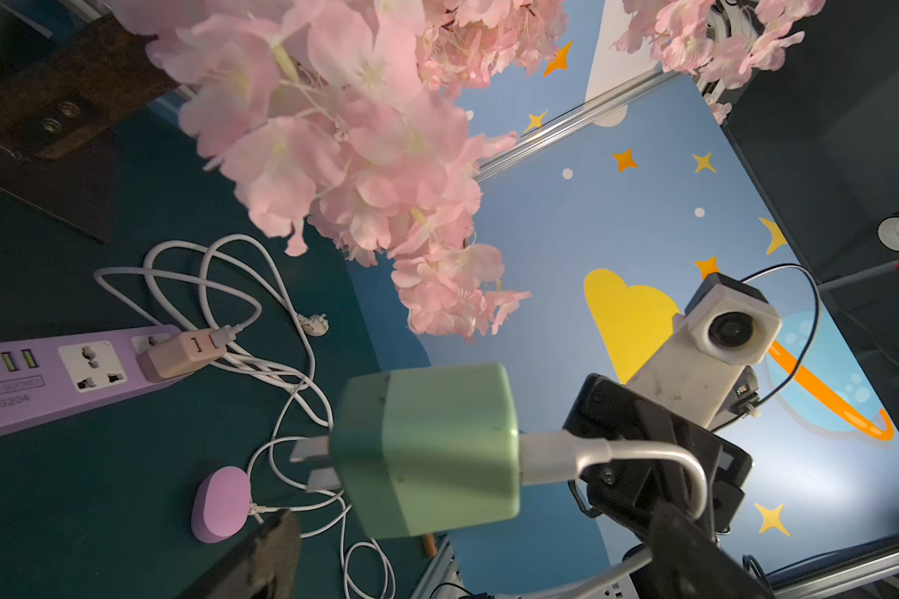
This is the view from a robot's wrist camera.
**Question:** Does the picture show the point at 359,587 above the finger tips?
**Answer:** no

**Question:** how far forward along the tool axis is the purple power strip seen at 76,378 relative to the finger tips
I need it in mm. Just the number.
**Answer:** 137

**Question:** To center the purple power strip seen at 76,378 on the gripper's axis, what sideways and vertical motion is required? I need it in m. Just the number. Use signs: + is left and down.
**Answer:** 0.278, 0.059

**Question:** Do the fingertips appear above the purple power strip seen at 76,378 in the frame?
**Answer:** no

